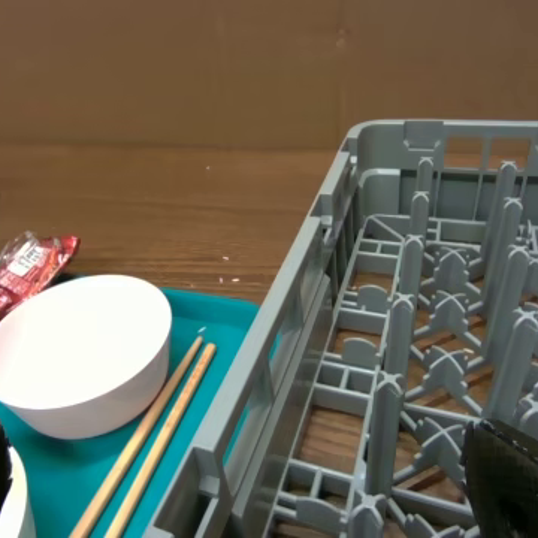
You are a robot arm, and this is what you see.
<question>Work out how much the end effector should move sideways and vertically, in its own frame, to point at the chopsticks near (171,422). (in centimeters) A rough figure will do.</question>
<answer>left 4 centimeters, then down 14 centimeters</answer>
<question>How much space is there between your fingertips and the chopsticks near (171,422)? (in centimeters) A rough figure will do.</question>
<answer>about 21 centimeters</answer>
